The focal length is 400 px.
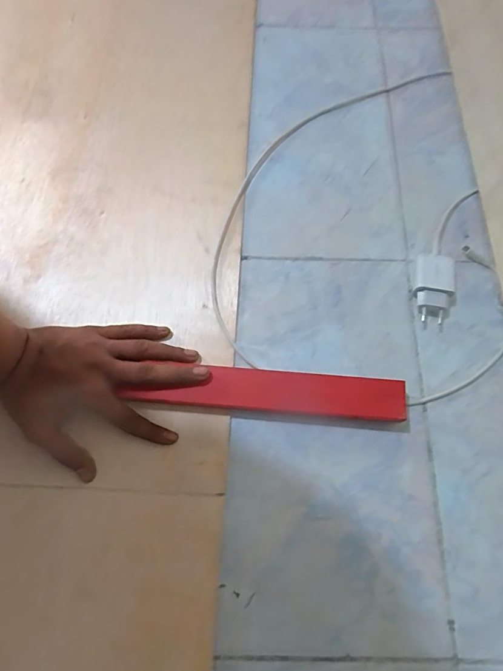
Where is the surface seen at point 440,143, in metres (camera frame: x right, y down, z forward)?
(0.249, -0.253, 0.533)

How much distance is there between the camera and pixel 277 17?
25.41 inches

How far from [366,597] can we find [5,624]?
0.31 m

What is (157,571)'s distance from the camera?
360 millimetres

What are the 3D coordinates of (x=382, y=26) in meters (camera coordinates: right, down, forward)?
(0.190, -0.449, 0.588)

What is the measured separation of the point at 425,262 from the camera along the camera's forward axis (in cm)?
45.4

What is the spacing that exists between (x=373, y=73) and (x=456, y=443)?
0.49 metres

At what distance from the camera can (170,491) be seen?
39.0 centimetres

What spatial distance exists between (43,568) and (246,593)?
0.18 metres

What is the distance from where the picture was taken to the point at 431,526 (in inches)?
15.14

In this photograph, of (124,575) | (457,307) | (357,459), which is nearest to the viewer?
(124,575)

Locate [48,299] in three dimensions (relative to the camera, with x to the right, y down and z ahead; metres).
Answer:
(-0.227, -0.040, 0.452)

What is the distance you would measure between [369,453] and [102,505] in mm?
267

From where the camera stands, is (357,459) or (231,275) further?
(231,275)

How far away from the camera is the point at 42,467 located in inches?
15.77

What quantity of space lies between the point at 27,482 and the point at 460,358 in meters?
0.46

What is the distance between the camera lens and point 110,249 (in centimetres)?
48.6

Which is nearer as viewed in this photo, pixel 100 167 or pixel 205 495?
pixel 205 495

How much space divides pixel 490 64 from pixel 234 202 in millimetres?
361

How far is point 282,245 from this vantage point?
0.48 m

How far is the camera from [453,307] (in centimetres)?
45.2

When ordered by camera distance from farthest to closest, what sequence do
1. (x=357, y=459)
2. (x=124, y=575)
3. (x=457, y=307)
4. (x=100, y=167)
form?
(x=100, y=167), (x=457, y=307), (x=357, y=459), (x=124, y=575)

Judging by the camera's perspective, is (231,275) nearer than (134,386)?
No
